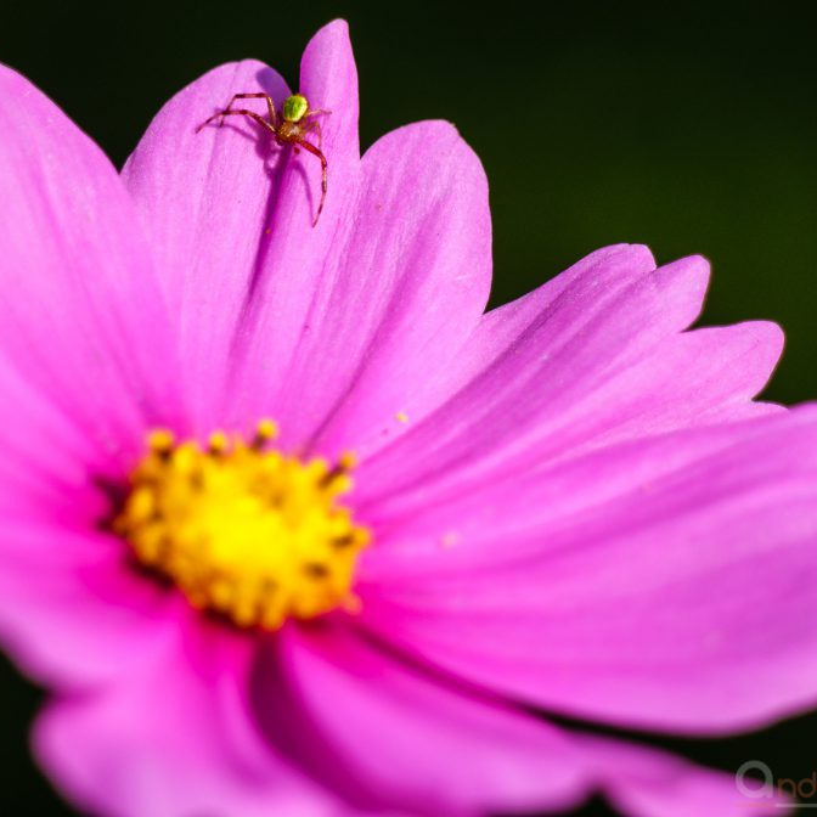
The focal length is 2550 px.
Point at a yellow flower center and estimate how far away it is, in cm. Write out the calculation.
Location: (244, 525)
Opposite edges: (130, 478), (354, 568)
Size in pixels = sqrt((354 - 130)**2 + (568 - 478)**2) = 241 px
Actual size ~ 1.5 cm
Distance from the camera = focal length * actual size / size in pixels = 2550 * 1.5 / 241 = 15.9 cm
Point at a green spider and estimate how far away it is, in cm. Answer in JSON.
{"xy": [285, 129], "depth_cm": 17.0}
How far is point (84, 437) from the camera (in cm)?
15.9
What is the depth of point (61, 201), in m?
0.160
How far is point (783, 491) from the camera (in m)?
0.154
